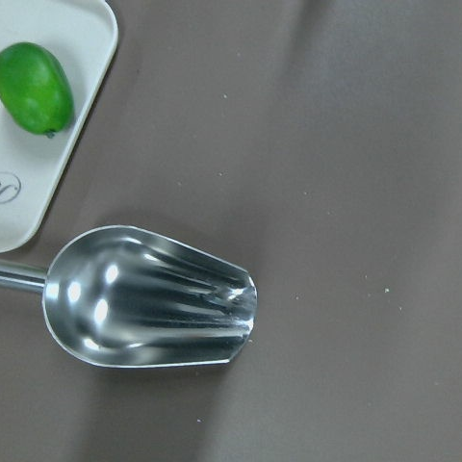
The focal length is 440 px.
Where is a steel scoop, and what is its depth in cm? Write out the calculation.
Pixel: (148, 297)
Edges: (111, 226), (111, 366)
Size in the image = 366 - 226 = 140 px
Real size ≈ 10.1 cm
Depth = focal length · real size / size in the image = 440 · 10.1 / 140 = 31.7 cm
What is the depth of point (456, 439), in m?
0.34
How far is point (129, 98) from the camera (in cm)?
36.3
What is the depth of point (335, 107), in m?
0.36
